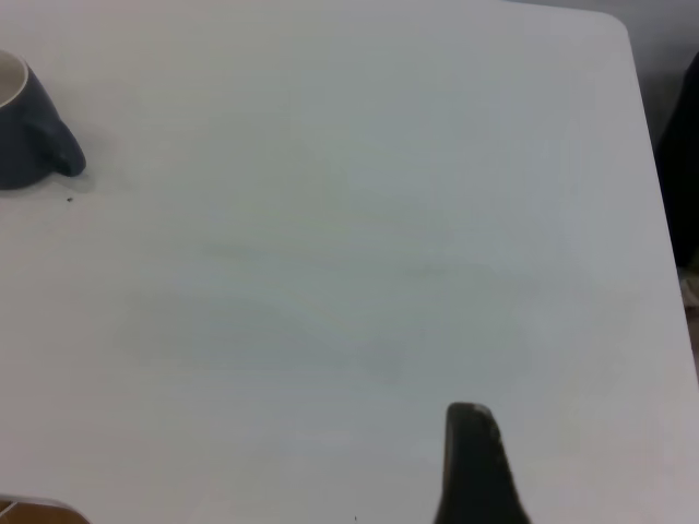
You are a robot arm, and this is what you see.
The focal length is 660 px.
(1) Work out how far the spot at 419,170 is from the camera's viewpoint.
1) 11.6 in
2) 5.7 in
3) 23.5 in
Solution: 3
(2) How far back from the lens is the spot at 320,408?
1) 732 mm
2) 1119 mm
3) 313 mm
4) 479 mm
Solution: 4
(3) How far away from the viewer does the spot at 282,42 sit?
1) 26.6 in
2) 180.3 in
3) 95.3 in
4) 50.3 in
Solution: 1
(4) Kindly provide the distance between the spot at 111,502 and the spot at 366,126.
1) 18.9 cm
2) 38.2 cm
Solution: 2
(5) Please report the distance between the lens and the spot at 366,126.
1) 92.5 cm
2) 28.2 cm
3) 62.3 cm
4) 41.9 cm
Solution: 3
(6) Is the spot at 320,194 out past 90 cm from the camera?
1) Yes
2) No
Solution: 2
